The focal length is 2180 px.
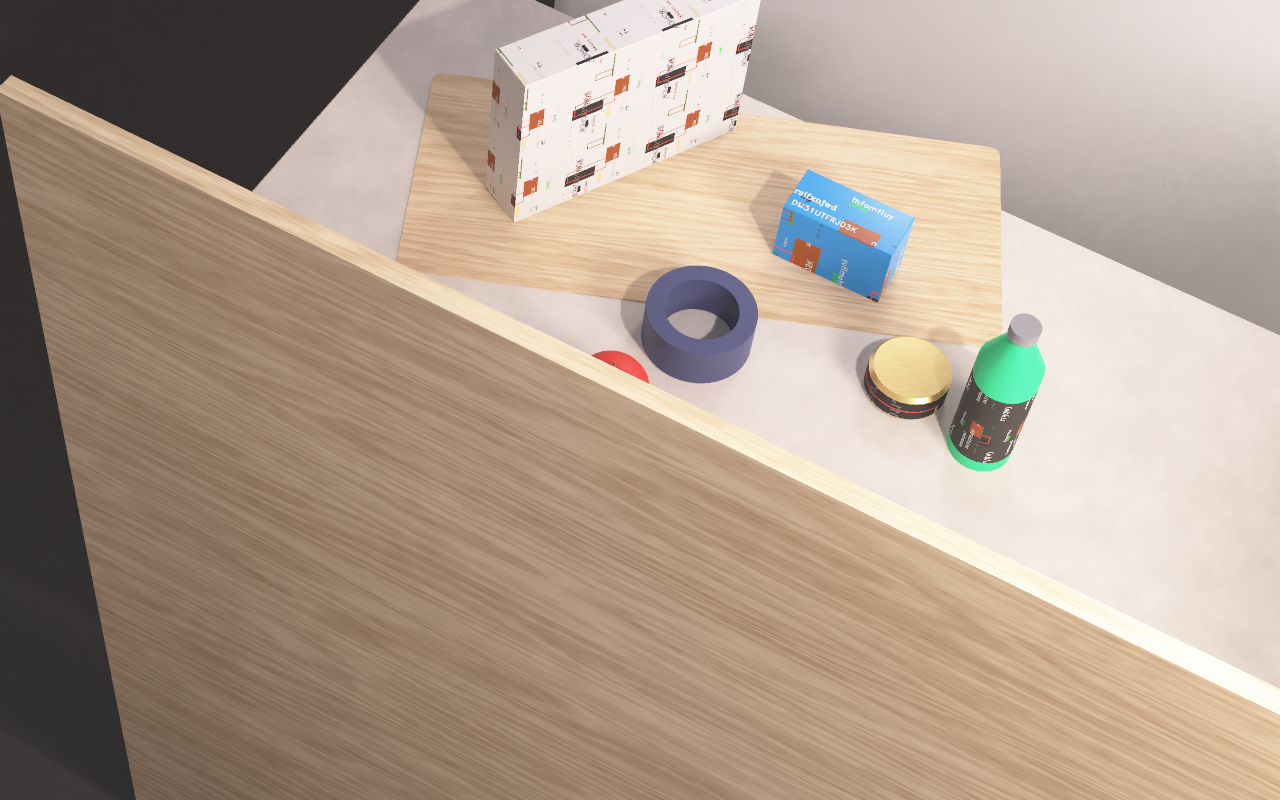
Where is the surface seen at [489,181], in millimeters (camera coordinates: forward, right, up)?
(2289, -158, 230)

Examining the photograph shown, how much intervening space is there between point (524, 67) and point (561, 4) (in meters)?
0.826

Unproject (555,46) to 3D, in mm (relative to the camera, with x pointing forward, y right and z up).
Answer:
(2149, -83, 349)

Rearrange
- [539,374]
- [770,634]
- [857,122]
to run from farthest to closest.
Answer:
[857,122]
[770,634]
[539,374]

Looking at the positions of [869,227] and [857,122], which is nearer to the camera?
[869,227]

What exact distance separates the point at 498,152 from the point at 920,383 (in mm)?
492

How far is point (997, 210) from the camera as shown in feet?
7.738

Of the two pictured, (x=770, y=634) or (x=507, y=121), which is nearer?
(x=770, y=634)

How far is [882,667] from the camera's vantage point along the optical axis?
173.6 cm

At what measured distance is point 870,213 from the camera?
2233 millimetres

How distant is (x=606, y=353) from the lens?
6.923ft

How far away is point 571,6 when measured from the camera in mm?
2921

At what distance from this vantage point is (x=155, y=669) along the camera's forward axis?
2467 millimetres

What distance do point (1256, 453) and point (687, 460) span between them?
0.802 metres

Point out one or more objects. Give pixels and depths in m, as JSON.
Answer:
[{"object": "box", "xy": [613, 96], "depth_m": 2.210}]

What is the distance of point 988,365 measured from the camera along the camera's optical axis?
2049mm

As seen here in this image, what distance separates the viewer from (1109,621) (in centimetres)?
156.4

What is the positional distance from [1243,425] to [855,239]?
17.34 inches
